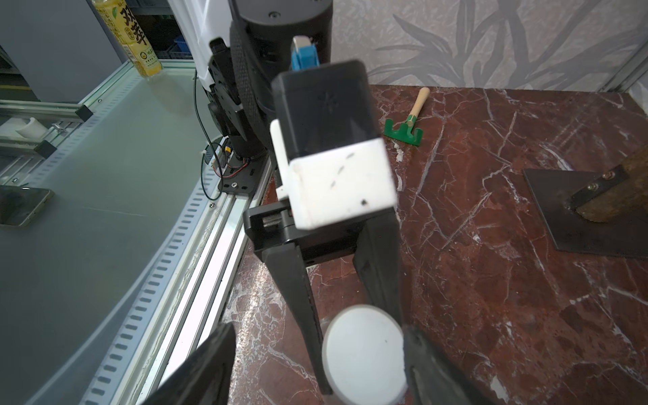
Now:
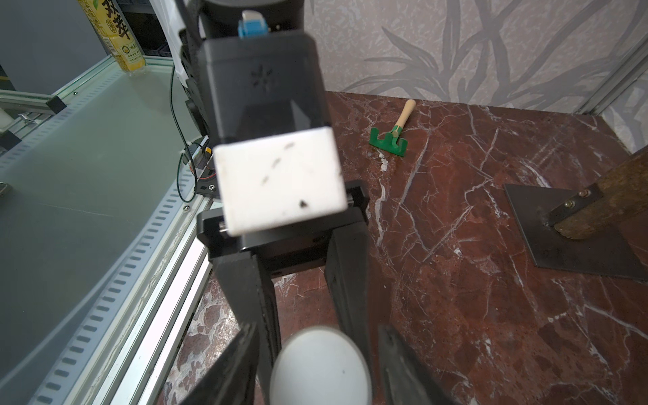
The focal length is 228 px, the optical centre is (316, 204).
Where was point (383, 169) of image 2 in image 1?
[398, 160]
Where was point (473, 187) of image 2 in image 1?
[490, 173]
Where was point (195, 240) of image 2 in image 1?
[223, 235]
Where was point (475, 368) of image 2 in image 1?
[496, 348]
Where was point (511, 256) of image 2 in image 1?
[531, 241]
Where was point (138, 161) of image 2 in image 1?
[164, 163]
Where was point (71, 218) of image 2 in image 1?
[108, 219]
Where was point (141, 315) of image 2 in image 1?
[180, 305]
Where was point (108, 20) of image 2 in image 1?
[126, 28]
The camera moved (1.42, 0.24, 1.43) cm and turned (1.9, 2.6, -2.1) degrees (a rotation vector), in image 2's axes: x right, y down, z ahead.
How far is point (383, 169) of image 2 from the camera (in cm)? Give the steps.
In image 1: (398, 160)
Lens distortion: small
With the camera's turn undone = (398, 160) rotated by (-1.9, -2.6, 2.1) degrees = (387, 171)
Shift in x = 387 - 383 = 4 px, too small to triangulate
Estimated depth ≈ 43.0 cm
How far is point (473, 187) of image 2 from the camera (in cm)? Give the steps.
In image 1: (490, 173)
Lens distortion: small
With the camera's turn undone = (490, 173) rotated by (-1.9, -2.6, 2.1) degrees = (474, 188)
Shift in x = 474 - 473 = 1 px, too small to triangulate
Estimated depth ≈ 40.2 cm
